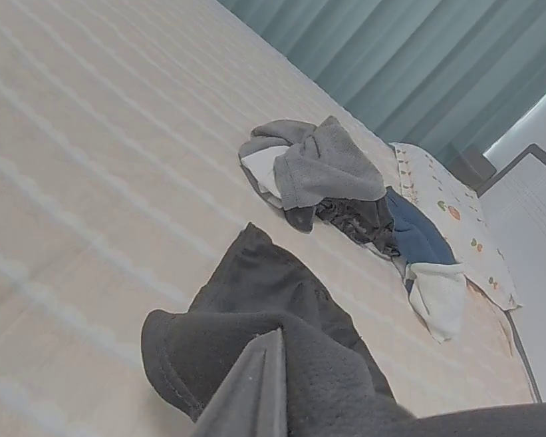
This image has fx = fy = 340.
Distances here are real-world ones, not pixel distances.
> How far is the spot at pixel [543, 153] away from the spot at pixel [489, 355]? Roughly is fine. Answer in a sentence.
The vector from the spot at pixel [543, 153] to the spot at pixel [489, 355] has a length of 93 cm.
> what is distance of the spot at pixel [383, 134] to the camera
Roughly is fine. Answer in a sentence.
The spot at pixel [383, 134] sits 171 cm from the camera.
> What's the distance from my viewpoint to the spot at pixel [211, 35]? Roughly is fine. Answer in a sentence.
The depth of the spot at pixel [211, 35] is 90 cm.
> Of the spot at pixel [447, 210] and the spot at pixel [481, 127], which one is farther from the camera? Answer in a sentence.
When the spot at pixel [481, 127] and the spot at pixel [447, 210] are compared by camera distance, the farther is the spot at pixel [481, 127].
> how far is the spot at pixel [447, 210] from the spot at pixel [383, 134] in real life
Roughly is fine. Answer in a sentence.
Measured in 3D, the distance from the spot at pixel [383, 134] to the spot at pixel [447, 210] is 93 cm.
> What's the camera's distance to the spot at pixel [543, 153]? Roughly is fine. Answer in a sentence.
The estimated depth of the spot at pixel [543, 153] from the camera is 113 cm.
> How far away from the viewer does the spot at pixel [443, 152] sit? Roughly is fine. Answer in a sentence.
The camera's distance to the spot at pixel [443, 152] comes out to 165 cm.
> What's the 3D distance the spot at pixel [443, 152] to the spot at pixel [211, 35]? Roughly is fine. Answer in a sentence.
Measured point to point, the spot at pixel [443, 152] and the spot at pixel [211, 35] are 133 cm apart.
